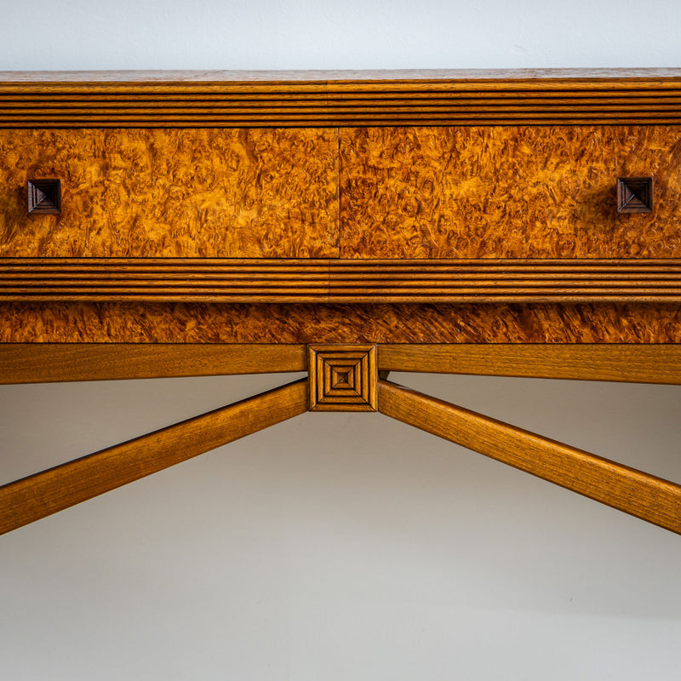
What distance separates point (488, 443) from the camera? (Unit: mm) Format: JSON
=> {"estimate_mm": 945}
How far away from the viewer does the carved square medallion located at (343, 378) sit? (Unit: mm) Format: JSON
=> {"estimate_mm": 939}
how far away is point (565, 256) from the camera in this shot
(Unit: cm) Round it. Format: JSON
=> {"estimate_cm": 91}
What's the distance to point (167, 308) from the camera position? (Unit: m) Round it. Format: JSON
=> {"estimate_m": 0.94}
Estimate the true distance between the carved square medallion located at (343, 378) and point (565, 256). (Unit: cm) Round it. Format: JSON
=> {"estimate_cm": 23}
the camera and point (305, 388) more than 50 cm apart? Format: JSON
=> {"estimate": true}
